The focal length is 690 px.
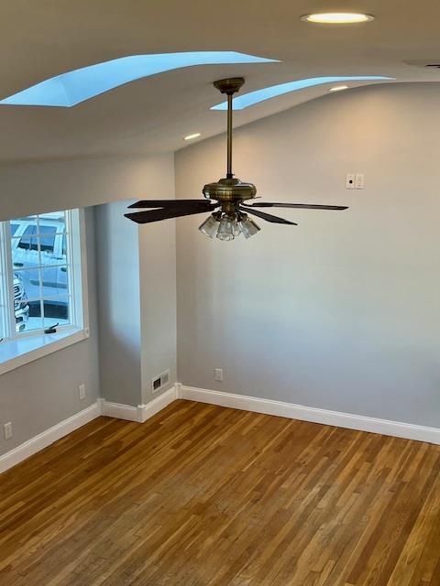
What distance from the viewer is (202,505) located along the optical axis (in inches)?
183

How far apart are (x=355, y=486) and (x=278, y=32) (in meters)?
3.61

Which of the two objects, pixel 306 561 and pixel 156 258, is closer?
pixel 306 561

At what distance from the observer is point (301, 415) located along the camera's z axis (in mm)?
5977

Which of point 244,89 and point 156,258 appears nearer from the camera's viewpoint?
point 244,89

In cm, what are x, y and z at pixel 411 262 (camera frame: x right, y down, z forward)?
(146, -23, 529)

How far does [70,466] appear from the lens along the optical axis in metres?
5.17

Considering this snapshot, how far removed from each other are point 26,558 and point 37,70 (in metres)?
2.91

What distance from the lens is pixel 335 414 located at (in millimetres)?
5840

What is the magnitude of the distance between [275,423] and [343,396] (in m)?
0.62

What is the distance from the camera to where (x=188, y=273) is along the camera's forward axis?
6.15m

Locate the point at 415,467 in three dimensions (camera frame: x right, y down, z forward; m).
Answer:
(1.45, 1.30, 5.16)

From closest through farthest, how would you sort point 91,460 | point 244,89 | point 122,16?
point 122,16 < point 244,89 < point 91,460

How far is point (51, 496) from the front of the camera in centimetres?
474

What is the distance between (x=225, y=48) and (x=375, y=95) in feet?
10.1

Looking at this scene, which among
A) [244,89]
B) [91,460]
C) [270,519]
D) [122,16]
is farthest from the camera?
[91,460]

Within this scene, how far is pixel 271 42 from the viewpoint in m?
2.31

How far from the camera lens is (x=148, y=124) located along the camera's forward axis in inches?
165

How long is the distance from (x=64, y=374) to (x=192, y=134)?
2154 mm

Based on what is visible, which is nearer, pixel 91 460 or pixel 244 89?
pixel 244 89

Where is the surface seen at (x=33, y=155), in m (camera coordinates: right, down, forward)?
(-1.11, -0.82, 4.12)

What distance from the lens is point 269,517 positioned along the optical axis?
4.49m

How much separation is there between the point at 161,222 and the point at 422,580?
11.1 ft
